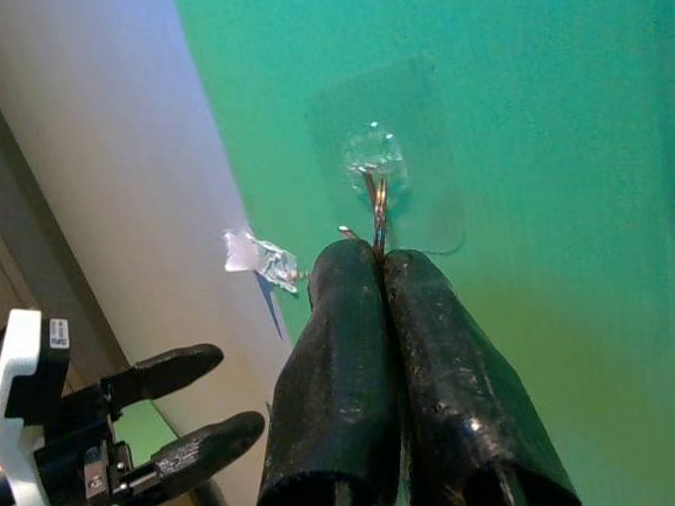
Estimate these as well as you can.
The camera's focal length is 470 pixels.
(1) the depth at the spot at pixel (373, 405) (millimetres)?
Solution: 59 mm
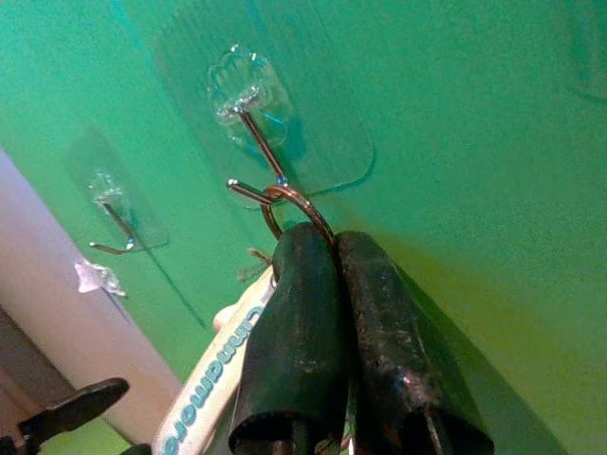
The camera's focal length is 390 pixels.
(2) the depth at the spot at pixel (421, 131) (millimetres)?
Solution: 83 mm
